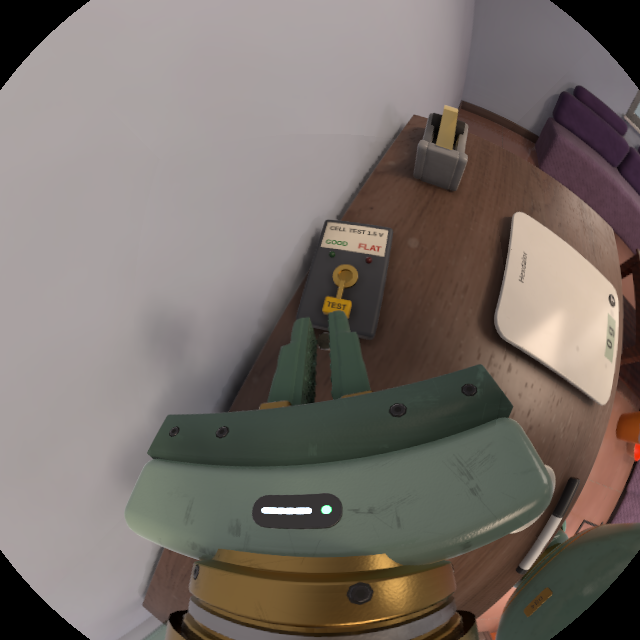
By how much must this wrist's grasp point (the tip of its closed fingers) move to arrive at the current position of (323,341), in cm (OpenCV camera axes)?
(0.1, 0.9, 0.1)

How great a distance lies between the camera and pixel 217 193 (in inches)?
4.49

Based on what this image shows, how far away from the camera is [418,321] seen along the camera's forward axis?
20.3 centimetres

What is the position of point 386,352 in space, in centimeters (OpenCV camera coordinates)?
(5.9, 2.9, 20.2)

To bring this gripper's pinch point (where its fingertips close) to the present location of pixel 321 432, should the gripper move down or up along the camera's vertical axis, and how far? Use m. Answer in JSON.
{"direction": "down", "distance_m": 0.023}

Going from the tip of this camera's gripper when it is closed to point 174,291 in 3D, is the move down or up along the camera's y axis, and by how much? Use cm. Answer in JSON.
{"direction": "up", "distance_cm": 2.2}

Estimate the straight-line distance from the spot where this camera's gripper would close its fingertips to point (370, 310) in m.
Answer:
0.059

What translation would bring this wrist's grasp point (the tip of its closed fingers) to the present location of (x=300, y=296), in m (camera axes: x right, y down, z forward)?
(-0.021, -0.028, 0.077)

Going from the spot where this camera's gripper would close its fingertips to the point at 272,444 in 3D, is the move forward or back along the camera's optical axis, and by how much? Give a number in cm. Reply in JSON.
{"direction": "back", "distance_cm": 9.8}

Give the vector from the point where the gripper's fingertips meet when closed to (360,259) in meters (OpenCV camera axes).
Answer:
(0.035, -0.060, 0.054)

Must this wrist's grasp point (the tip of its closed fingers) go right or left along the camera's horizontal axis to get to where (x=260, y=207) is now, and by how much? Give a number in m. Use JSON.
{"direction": "left", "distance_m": 0.044}

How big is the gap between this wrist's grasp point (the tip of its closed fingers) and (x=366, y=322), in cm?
5.4

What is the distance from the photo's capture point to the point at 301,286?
23.2 cm

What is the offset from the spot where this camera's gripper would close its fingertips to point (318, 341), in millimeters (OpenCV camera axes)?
(-3, 9, 2)

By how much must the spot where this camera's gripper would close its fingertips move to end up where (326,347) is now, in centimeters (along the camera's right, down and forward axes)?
(0.3, 1.3, 0.0)

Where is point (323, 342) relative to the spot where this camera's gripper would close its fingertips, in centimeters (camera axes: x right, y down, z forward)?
(0.1, 1.0, 0.1)

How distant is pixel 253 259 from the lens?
176mm
